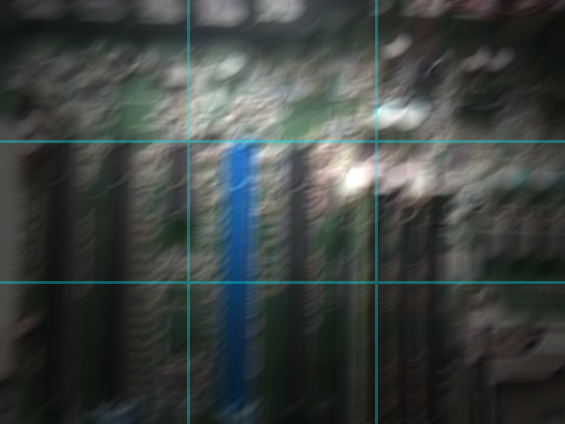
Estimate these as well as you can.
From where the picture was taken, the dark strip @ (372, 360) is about 20.5 centimetres away.
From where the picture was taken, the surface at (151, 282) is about 21.4 centimetres away.
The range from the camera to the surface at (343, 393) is 20.5 centimetres.
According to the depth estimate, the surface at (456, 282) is 21.1 centimetres from the camera.
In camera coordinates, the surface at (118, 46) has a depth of 22.8 centimetres.
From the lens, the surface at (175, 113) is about 22.4 centimetres away.
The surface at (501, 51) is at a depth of 22.3 centimetres.
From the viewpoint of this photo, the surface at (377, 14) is 22.0 centimetres away.
